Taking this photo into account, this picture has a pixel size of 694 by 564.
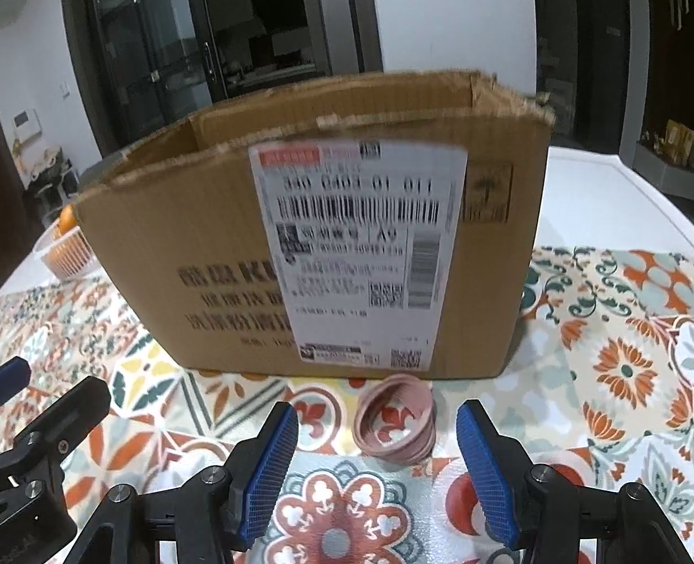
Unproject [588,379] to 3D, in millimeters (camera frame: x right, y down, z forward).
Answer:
(150, 58, 167)

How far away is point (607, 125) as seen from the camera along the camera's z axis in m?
1.977

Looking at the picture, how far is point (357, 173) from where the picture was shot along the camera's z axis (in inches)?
4.40

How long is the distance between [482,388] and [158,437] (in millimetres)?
216

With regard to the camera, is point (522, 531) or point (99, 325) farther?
point (99, 325)

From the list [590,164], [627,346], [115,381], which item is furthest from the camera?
[590,164]

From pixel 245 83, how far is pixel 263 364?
3.506 m

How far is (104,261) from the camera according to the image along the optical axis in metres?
0.162

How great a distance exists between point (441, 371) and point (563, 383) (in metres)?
0.080

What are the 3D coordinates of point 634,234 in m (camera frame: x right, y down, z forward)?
(0.306, -0.062, 0.268)

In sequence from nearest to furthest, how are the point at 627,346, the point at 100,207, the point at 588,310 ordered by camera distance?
the point at 100,207, the point at 627,346, the point at 588,310

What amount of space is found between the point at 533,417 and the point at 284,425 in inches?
5.56

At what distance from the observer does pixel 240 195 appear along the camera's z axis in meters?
0.124

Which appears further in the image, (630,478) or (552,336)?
(552,336)

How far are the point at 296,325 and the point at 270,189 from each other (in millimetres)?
76

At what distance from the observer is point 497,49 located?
95.9 centimetres

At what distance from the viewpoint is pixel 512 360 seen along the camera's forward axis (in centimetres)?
19.2

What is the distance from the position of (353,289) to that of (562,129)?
3.609 meters

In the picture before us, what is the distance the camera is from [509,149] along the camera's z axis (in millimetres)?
96

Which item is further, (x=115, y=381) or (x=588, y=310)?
(x=115, y=381)

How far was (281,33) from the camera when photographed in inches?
110.66

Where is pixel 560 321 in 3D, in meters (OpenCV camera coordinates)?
(0.150, 0.025, 0.206)

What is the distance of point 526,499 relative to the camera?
61 mm
